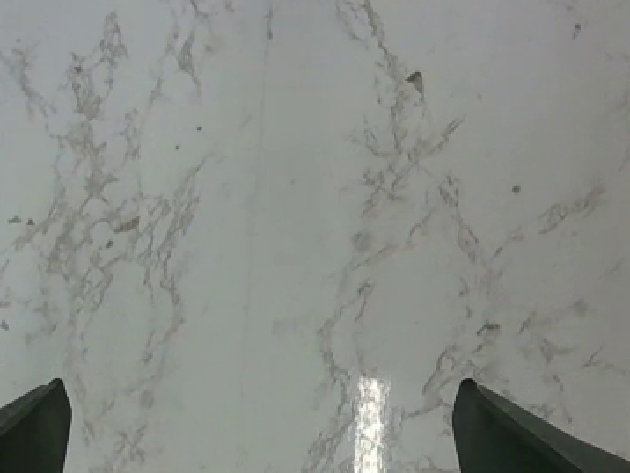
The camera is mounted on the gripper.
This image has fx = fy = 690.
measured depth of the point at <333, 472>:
0.417 m
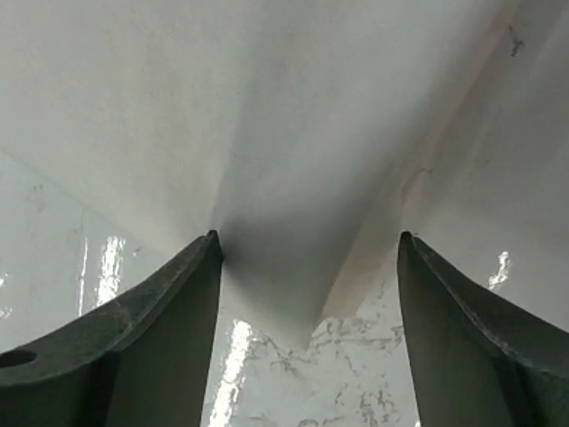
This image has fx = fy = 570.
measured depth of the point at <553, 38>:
0.133 m
